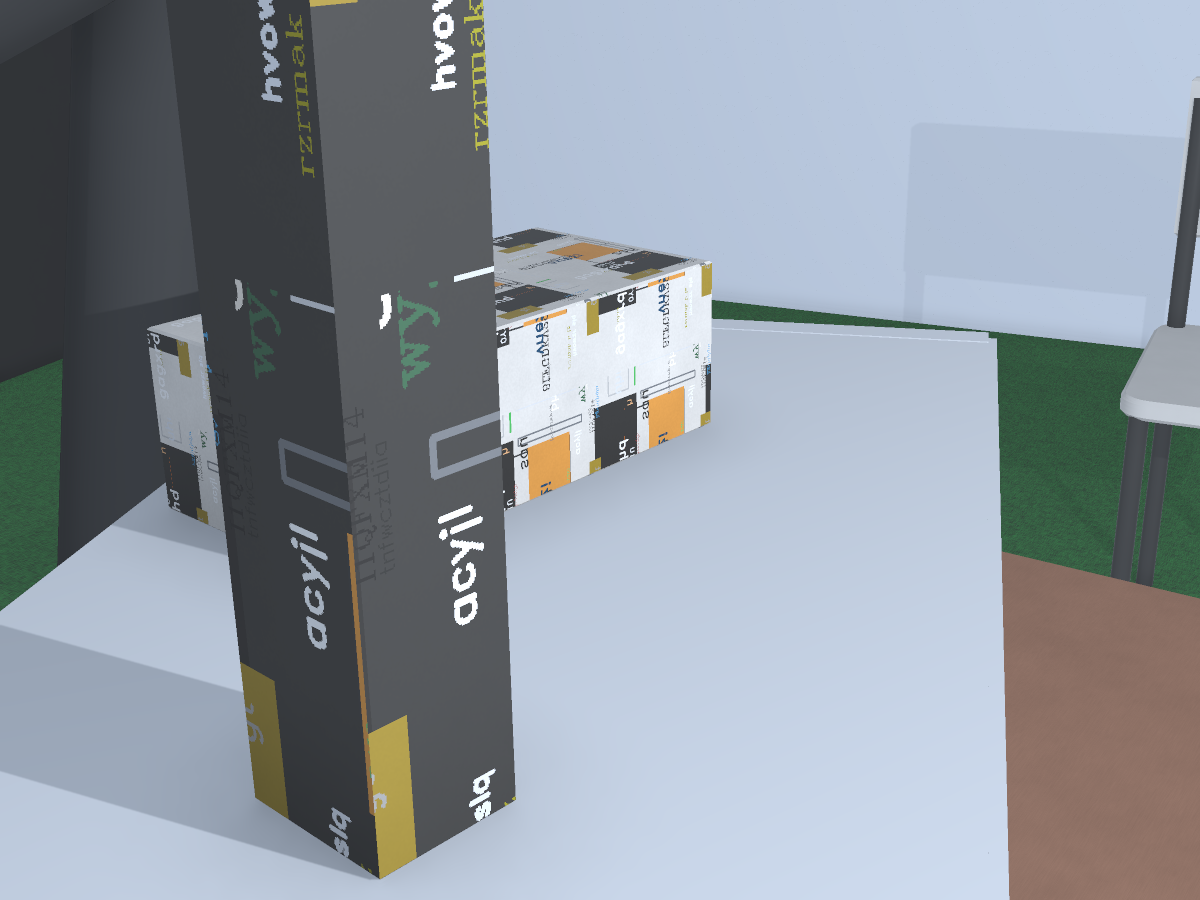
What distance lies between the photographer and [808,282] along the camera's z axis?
4.226 m

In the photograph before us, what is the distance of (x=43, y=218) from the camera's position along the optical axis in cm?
382.4

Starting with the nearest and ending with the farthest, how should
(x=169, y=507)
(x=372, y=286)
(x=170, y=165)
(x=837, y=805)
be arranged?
(x=372, y=286)
(x=837, y=805)
(x=169, y=507)
(x=170, y=165)

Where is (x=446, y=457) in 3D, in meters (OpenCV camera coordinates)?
(-0.030, 0.001, 0.305)

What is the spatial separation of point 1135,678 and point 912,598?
727mm

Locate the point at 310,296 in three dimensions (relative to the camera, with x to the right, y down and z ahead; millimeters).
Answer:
(-52, -28, 280)

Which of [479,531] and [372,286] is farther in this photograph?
[479,531]

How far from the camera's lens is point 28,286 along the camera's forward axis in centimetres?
381.3

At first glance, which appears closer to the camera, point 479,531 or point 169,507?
point 479,531

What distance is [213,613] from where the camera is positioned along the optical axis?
435 mm

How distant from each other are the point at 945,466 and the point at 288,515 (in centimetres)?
28.7

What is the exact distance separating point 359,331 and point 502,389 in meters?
0.203

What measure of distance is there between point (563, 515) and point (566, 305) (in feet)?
0.221

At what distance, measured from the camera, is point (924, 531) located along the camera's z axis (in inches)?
18.90

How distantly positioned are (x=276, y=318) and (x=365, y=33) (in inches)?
2.21

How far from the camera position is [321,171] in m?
0.268

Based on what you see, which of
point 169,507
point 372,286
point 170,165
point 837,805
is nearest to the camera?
point 372,286

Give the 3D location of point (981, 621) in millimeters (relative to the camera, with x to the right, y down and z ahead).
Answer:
(104, 47, 424)

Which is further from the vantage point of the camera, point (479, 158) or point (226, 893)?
point (226, 893)

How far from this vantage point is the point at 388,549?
0.983ft

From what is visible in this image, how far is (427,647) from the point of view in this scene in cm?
31.4

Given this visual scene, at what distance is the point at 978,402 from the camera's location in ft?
1.936

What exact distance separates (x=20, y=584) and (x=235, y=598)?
258.0cm
